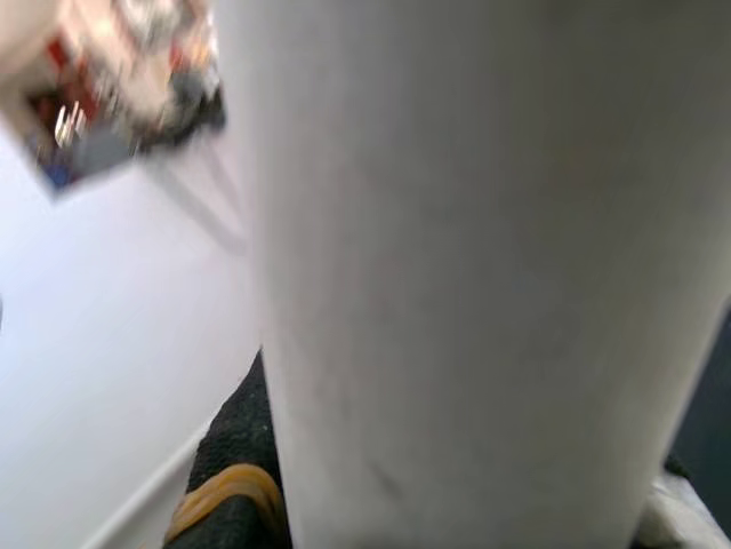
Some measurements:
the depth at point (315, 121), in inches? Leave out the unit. 1.8
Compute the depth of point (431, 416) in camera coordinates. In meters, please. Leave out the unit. 0.050
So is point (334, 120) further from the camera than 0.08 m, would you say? No
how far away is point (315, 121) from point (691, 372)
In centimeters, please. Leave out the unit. 5.3
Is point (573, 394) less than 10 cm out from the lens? Yes
